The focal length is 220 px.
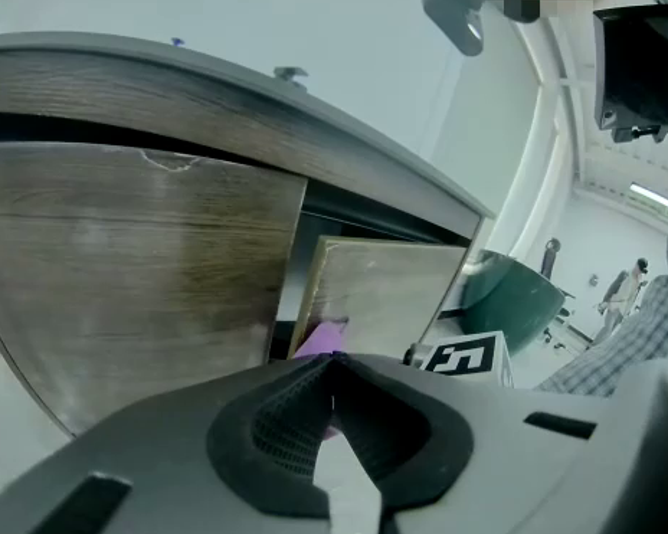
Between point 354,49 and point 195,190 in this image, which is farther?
point 354,49

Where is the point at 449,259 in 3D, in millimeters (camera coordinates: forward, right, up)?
(391, 221, 11)

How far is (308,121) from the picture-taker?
16.4 centimetres

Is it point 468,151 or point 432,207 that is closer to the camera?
point 432,207

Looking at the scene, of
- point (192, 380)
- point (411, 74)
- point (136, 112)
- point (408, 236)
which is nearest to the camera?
point (136, 112)

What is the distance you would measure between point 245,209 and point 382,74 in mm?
776

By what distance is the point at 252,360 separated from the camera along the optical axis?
0.290 metres

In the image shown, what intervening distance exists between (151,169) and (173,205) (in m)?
0.034

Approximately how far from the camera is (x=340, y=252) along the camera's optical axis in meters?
0.215

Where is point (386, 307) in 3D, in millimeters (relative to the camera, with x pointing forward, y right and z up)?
(327, 80, -62)

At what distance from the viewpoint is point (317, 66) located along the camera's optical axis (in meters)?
0.494

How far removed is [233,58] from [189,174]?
557 millimetres

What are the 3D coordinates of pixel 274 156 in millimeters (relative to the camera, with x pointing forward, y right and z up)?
(169, -52, 96)

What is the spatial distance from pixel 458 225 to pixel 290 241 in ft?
1.017

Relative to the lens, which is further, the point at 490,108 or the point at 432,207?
the point at 490,108

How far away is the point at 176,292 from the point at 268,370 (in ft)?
0.517

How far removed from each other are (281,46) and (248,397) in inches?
29.83

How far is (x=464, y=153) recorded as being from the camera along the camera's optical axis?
3.859 ft

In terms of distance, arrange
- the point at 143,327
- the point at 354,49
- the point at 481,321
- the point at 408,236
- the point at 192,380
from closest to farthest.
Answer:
the point at 143,327 < the point at 192,380 < the point at 408,236 < the point at 354,49 < the point at 481,321

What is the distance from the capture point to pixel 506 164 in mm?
1548

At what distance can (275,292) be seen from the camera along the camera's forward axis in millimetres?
251

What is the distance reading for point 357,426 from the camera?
0.090 meters

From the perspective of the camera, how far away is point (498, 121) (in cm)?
122.8
